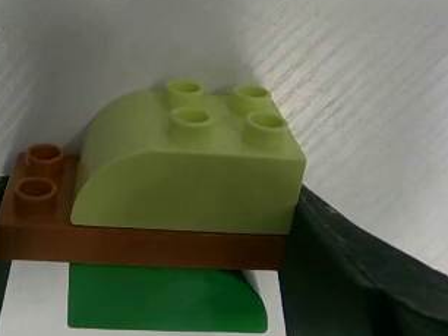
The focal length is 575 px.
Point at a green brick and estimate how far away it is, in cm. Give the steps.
Position in the image: (161, 300)
Opposite edges: (67, 296), (264, 304)
Size in pixels = √((264 - 67)² + (304 - 296)²) = 197 px
Actual size ≈ 4.4 cm
Distance = focal length · actual size / size in pixels = 575 · 4.4 / 197 = 12.8 cm
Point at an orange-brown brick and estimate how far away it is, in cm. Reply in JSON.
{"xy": [37, 208], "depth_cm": 12.0}
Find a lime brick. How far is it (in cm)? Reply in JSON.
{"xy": [191, 155], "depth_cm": 11.2}
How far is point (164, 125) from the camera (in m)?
0.123
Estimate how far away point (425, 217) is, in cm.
16.5
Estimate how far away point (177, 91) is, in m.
0.130
